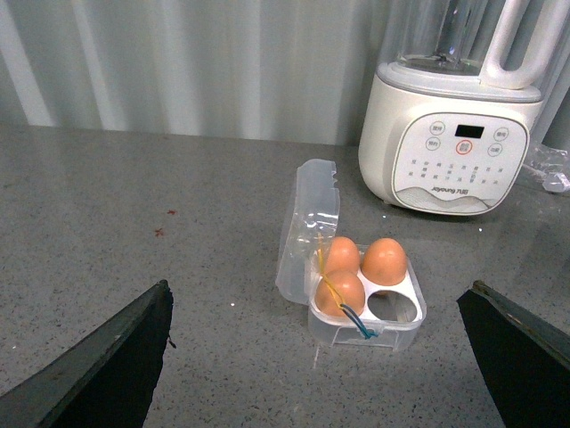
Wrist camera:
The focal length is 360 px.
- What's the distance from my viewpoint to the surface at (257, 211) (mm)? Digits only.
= 487
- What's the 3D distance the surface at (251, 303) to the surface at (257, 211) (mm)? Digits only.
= 172
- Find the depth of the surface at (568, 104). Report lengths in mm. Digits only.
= 606
